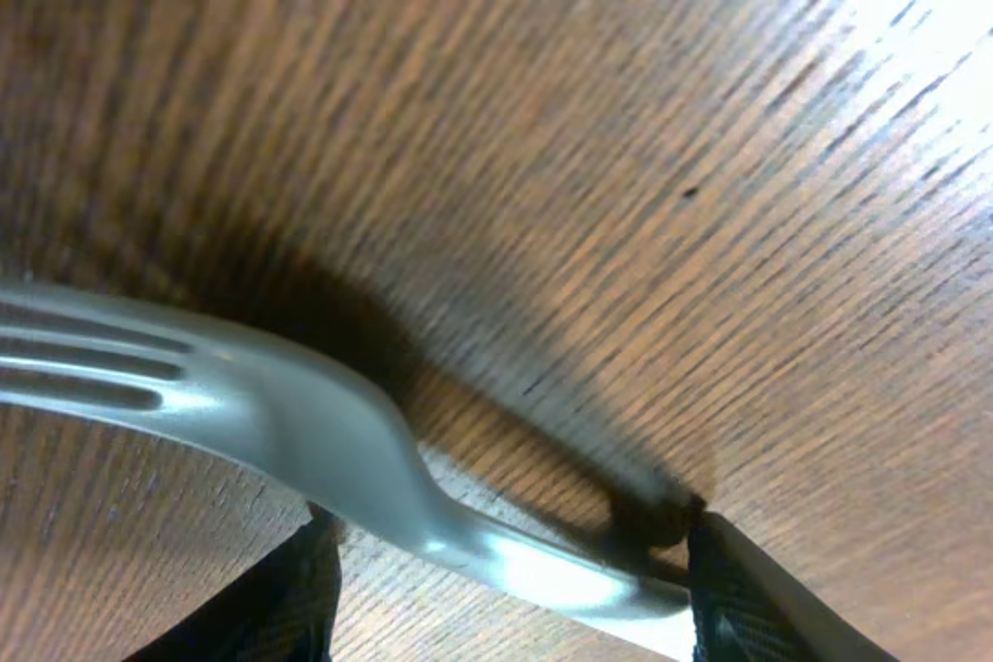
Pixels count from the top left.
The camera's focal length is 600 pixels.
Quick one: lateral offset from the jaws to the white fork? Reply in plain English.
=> Looks like 1.5 in left.
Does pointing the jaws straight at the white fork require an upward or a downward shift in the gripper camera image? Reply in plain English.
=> It's up.
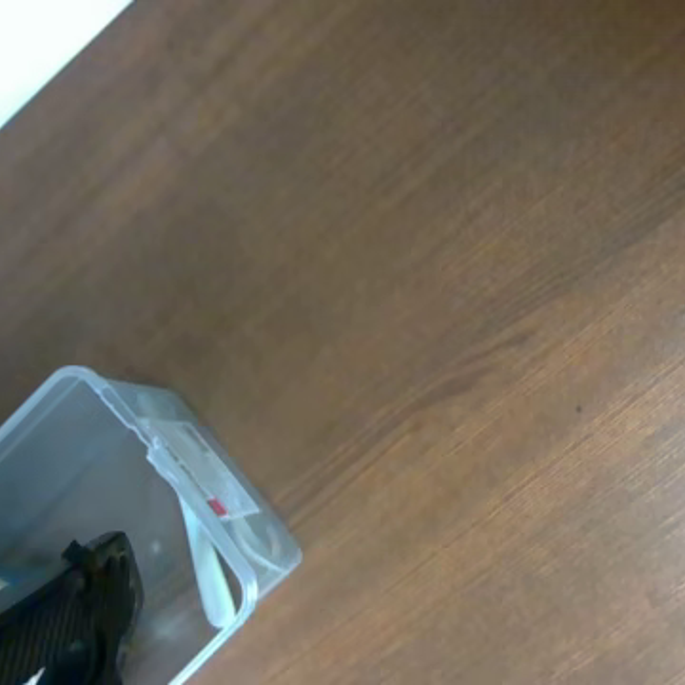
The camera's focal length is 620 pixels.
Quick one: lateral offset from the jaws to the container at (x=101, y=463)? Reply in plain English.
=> Looks like 10.0 in left.
